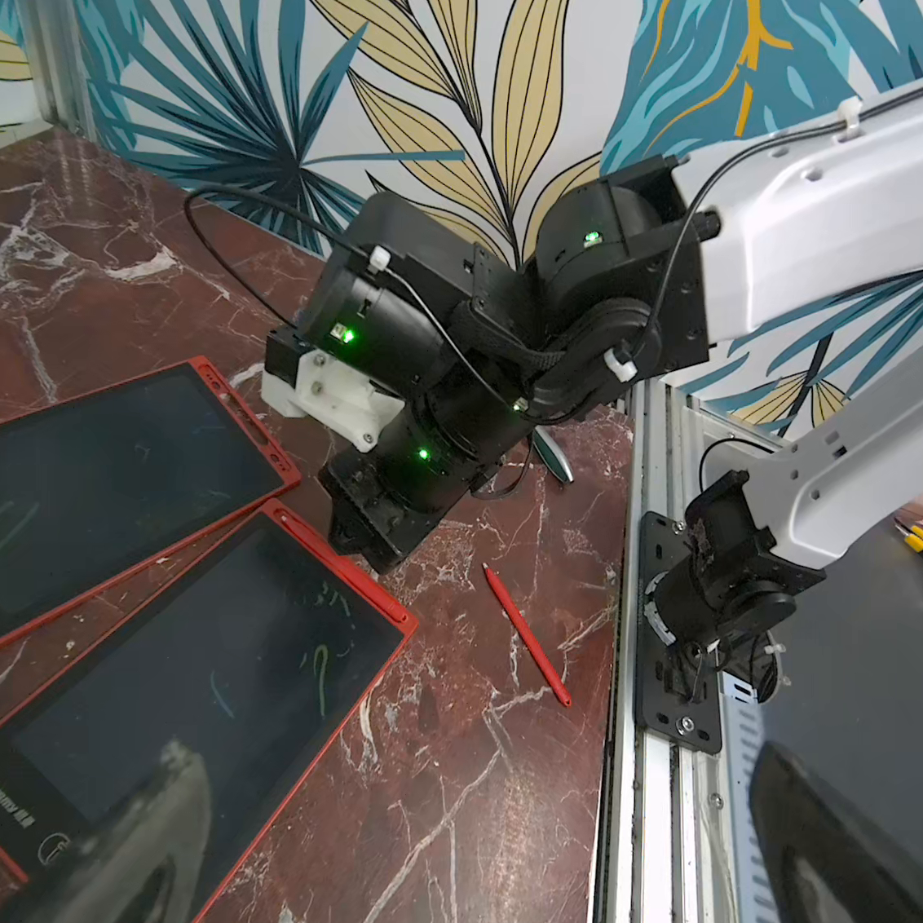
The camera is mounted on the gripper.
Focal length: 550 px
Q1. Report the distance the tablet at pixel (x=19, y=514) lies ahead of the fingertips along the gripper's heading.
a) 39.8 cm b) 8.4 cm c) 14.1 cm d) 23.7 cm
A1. d

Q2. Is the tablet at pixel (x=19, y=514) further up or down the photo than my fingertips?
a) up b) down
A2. a

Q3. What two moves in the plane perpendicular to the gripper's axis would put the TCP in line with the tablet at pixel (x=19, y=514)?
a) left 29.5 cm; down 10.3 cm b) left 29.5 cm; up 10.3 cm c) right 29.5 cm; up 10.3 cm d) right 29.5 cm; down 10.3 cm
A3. a

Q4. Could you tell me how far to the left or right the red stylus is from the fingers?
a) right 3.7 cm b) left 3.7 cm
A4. a

